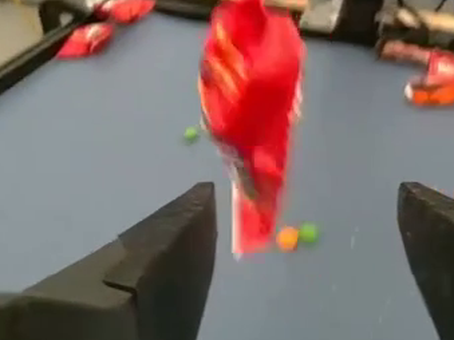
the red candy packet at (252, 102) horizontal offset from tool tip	14 mm left.
